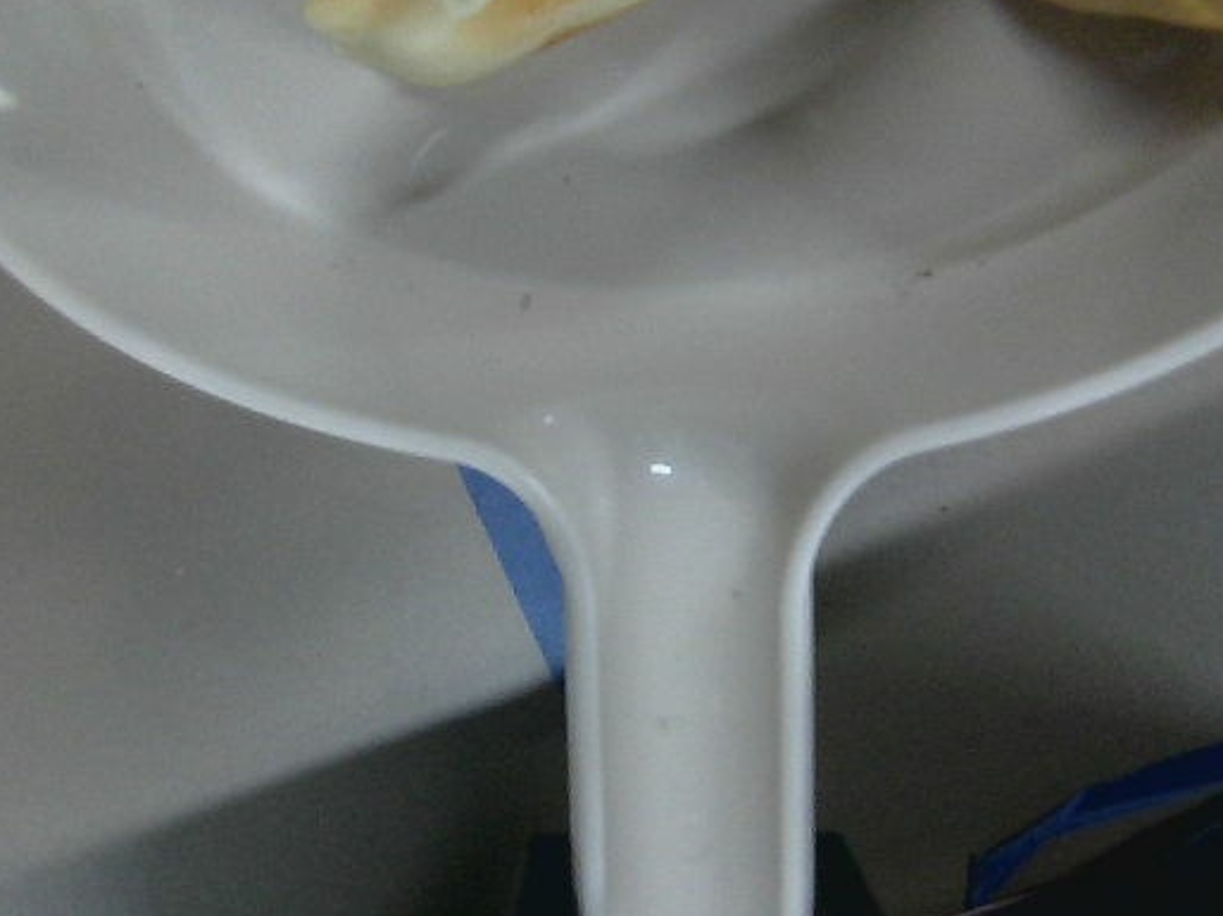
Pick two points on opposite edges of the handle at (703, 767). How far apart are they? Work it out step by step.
Real size ≈ 3.1 cm
Edge pixels: (572, 767), (810, 767)
Apparent size = 810 - 572 = 238 px
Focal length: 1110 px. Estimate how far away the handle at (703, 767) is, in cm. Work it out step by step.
Depth = focal length * real size / apparent size = 1110 * 3.1 / 238 = 14.5 cm
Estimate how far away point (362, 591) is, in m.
0.211
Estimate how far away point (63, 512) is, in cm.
20.9
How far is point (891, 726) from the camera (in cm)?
21.5
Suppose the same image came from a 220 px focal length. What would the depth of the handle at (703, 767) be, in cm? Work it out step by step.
Depth = focal length * real size / apparent size = 220 * 3.1 / 238 = 2.9 cm
